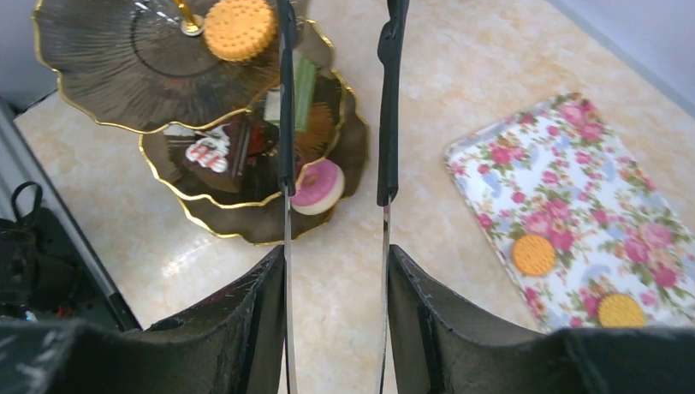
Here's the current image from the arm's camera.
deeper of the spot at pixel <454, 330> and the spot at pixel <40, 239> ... The spot at pixel <40, 239>.
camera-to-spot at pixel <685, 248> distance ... 43 cm.
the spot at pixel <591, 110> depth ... 48 cm.
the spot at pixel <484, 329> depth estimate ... 7 cm.
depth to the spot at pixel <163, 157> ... 35 cm.
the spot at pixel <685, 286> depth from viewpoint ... 42 cm.
